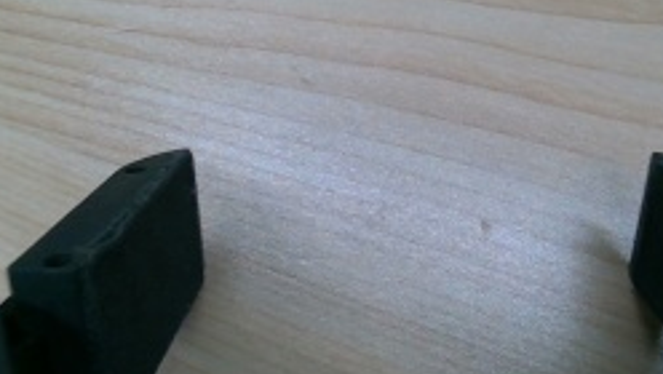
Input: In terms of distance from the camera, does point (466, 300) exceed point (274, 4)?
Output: Nope.
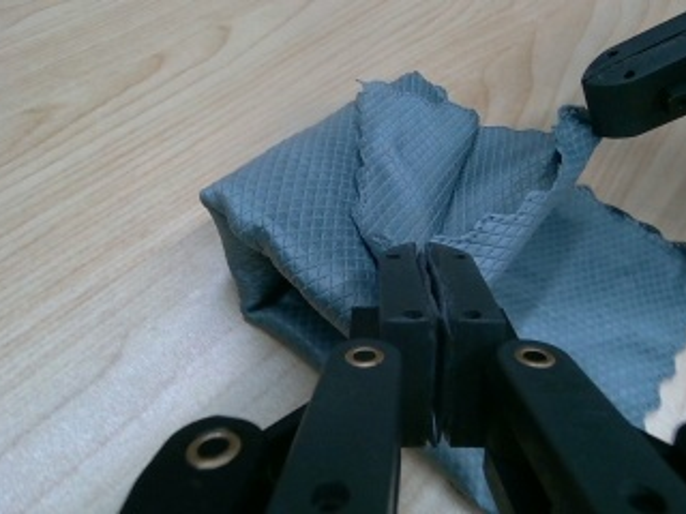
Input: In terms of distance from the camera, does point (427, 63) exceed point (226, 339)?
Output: Yep.
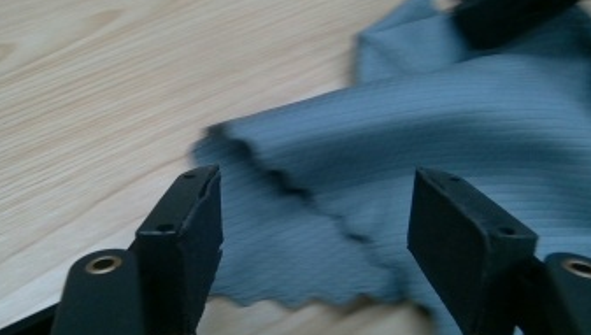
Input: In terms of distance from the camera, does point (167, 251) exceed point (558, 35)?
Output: Nope.
